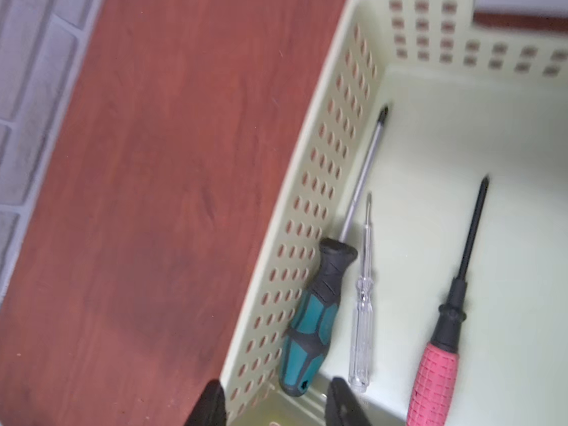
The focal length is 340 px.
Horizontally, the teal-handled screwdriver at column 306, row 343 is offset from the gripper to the right.
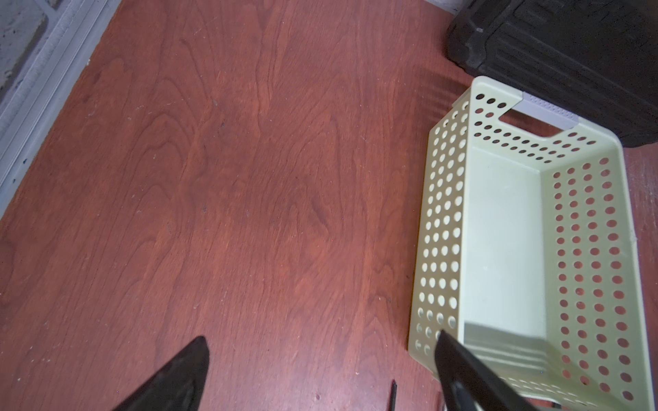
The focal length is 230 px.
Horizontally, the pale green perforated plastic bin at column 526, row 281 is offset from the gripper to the right.
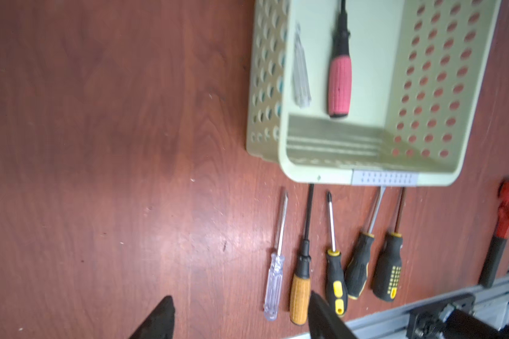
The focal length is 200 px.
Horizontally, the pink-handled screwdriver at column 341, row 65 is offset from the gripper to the right.
